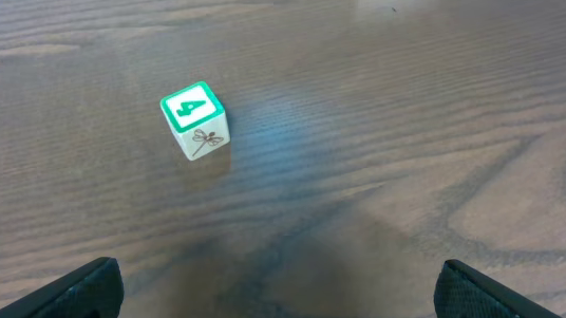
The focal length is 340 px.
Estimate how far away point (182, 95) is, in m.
0.203
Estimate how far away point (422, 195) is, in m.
0.202
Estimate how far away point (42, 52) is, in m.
0.264
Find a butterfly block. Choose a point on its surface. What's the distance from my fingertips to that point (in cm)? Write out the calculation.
Where the fingertips would meet: pixel (272, 277), depth: about 9.5 cm
Butterfly block: pixel (192, 108), depth: about 19.8 cm
Forward = object depth - fingertip depth = 19.8 - 9.5 = 10.3 cm
Right of the fingertips: about -4.7 cm
Down from the fingertips: about -6.1 cm
Total distance = sqrt(forward^2 + right^2 + down^2) = sqrt(10.3^2 + (-4.7)^2 + (-6.1)^2) = 12.9 cm
